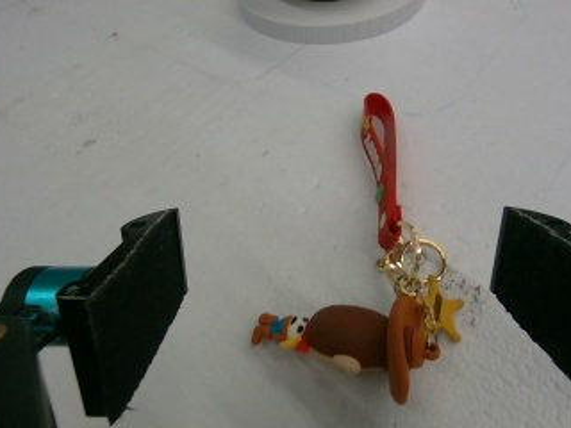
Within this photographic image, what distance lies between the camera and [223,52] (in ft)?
1.035

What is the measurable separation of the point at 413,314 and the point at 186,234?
12.6cm

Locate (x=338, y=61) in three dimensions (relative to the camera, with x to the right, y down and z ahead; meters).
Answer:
(0.040, -0.115, 0.292)

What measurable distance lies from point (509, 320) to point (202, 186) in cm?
17.5

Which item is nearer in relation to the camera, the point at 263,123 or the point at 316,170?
the point at 316,170

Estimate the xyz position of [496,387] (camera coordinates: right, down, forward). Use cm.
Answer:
(8.5, 7.0, 15.2)

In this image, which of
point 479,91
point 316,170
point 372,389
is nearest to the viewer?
point 372,389

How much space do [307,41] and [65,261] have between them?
23.3 cm

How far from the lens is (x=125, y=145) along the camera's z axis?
264mm

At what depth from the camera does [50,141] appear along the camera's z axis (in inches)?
10.86

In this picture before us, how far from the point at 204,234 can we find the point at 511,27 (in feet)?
0.916

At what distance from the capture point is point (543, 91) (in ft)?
0.813

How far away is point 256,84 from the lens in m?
0.286

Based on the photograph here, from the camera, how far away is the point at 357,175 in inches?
8.84

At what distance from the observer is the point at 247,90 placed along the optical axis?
0.929 feet

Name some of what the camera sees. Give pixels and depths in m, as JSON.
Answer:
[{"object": "star", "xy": [445, 316], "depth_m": 0.165}, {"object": "red strap", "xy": [382, 164], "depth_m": 0.205}]

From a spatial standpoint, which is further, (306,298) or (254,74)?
(254,74)

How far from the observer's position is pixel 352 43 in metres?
0.303
